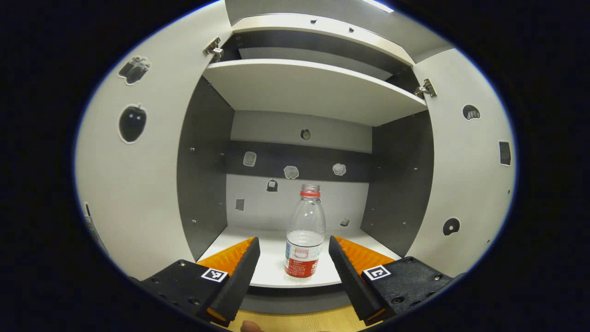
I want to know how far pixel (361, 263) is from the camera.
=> approximately 80 mm
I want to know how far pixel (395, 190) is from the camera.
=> approximately 339 mm
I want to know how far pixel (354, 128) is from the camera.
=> approximately 474 mm
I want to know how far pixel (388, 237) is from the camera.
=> approximately 316 mm
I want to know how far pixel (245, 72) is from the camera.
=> approximately 209 mm
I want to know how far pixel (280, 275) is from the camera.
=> approximately 219 mm
